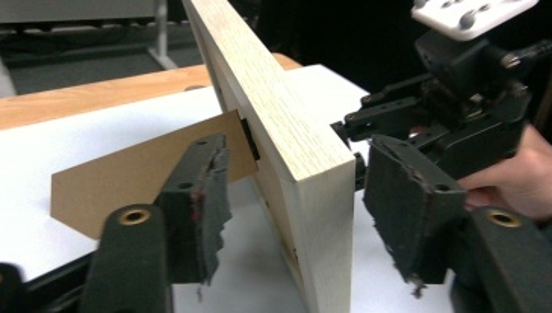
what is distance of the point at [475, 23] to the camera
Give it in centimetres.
16.0 cm
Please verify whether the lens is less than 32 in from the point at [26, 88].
No
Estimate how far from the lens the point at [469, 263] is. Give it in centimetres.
6.7 cm
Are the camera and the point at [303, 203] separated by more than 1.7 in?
Yes
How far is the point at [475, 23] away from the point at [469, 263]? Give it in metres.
0.140 m
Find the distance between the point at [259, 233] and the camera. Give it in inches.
11.9 in
